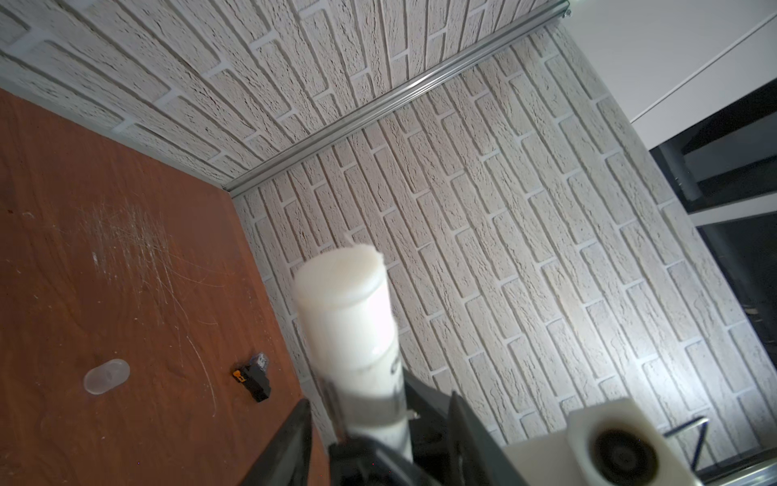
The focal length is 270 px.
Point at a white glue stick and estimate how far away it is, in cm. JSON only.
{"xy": [341, 286], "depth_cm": 6.1}
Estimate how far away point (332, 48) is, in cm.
51.7
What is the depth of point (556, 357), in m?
0.616
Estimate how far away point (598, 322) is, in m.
0.606
